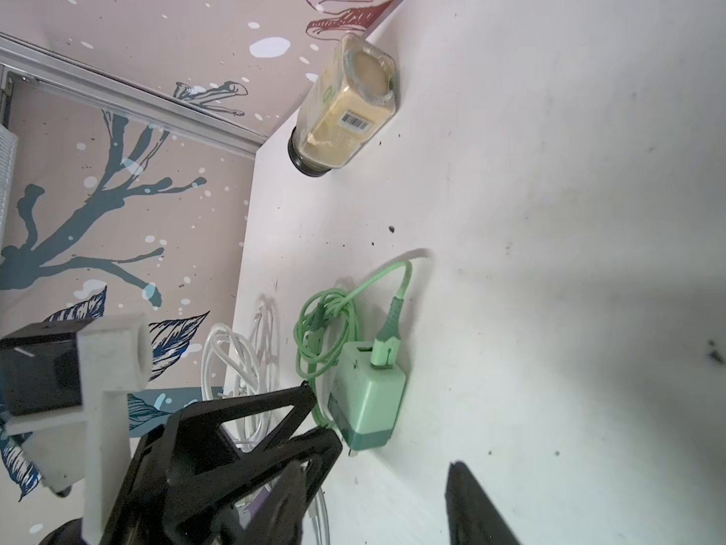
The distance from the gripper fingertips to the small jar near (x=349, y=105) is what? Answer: around 205 mm
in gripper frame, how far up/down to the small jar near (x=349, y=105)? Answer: 91 mm up
